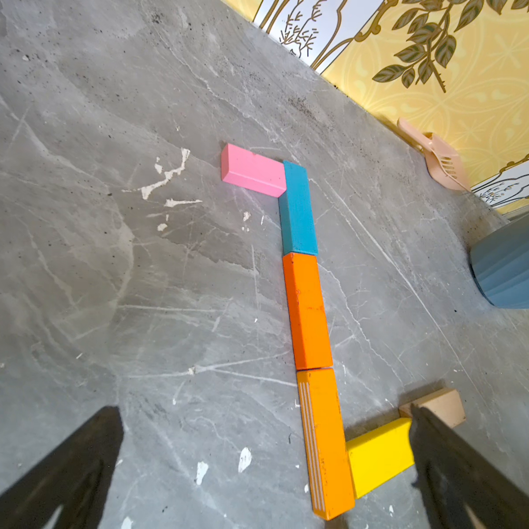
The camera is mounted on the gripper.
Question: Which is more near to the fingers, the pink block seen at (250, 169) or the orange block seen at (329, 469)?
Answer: orange block

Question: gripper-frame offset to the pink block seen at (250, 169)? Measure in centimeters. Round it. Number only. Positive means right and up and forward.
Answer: [-1, +3, +20]

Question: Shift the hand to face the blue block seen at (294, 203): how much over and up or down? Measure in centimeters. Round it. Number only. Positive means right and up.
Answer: [+3, +1]

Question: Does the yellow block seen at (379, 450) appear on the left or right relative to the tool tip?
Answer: right

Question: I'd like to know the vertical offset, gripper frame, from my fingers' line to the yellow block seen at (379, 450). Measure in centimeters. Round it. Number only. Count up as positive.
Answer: -15

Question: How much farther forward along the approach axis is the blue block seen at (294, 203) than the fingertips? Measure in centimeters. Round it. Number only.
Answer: 20

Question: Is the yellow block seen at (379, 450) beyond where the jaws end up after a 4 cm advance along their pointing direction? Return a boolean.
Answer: true

